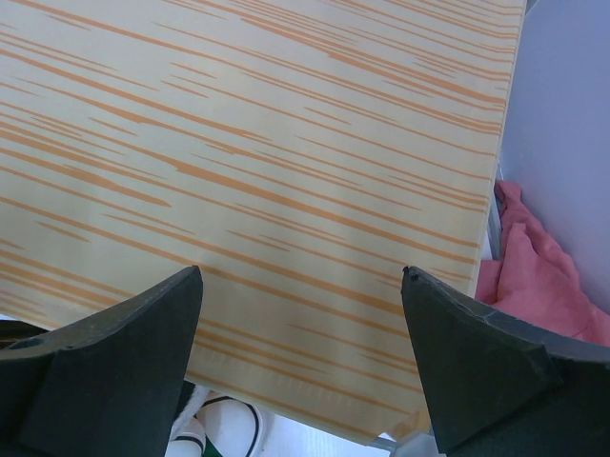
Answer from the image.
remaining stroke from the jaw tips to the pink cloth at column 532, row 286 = 15.2 centimeters.
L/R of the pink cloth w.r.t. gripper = Right.
